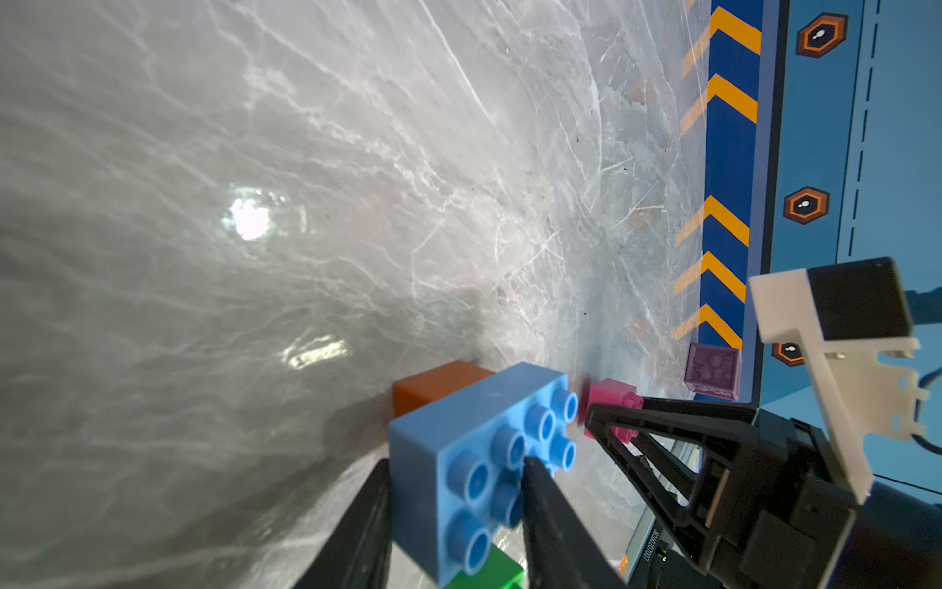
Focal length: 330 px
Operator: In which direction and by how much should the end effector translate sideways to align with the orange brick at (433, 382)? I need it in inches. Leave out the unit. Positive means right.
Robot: -0.4
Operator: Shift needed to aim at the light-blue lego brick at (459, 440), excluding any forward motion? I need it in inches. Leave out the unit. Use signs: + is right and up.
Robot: [0.0, 0.9]
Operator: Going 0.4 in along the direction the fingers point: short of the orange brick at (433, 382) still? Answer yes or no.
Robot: Yes.
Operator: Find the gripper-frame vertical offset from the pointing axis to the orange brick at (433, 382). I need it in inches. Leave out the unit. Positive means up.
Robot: 0.4
